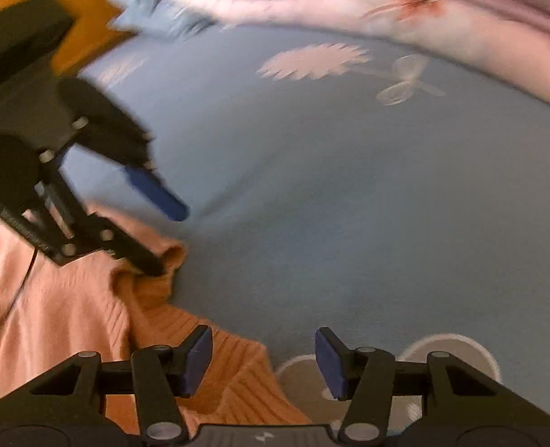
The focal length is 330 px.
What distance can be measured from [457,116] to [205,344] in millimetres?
266

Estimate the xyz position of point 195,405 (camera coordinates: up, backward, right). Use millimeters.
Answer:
(-84, -136, -37)

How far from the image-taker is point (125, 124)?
0.209 m

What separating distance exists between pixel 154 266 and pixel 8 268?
20.8cm

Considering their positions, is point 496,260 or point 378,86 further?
point 378,86

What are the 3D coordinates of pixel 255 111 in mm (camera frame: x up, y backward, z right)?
(112, -324, -19)

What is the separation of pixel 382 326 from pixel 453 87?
254mm

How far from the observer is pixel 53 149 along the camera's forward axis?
0.161 meters

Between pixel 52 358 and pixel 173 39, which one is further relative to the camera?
pixel 173 39

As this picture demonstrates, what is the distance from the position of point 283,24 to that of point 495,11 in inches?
14.45

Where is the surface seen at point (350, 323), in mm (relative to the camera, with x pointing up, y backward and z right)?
(-51, -166, 39)

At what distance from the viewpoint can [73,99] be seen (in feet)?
0.596

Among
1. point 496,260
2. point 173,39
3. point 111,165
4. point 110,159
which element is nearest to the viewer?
point 496,260

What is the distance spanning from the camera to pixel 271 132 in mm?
291

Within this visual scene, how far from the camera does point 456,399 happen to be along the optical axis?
5.7 cm

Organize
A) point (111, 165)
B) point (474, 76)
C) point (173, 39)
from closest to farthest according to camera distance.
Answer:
point (474, 76) → point (111, 165) → point (173, 39)

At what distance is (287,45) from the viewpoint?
43.2cm

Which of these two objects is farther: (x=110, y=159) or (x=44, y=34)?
(x=110, y=159)

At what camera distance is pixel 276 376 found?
155 mm

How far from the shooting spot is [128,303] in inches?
6.72

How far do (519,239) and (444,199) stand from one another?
0.185 feet

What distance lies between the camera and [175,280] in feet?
0.694

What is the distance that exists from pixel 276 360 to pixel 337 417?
44mm
